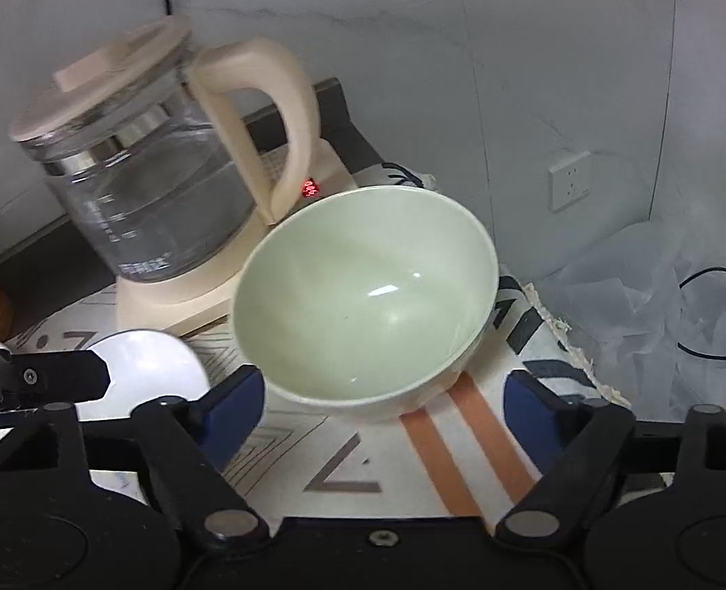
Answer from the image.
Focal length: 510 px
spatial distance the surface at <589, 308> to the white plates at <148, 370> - 681 mm
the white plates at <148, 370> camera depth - 344 mm
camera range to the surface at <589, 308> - 781 mm
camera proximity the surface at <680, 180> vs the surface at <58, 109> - The surface at <58, 109>
